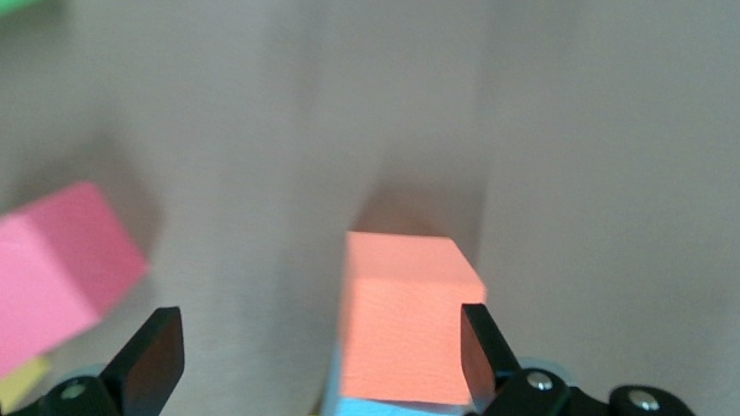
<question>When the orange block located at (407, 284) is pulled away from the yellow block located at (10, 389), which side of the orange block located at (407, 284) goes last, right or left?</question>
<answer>Left.</answer>
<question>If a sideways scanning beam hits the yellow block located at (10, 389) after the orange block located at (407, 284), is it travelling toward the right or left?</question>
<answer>Left.</answer>
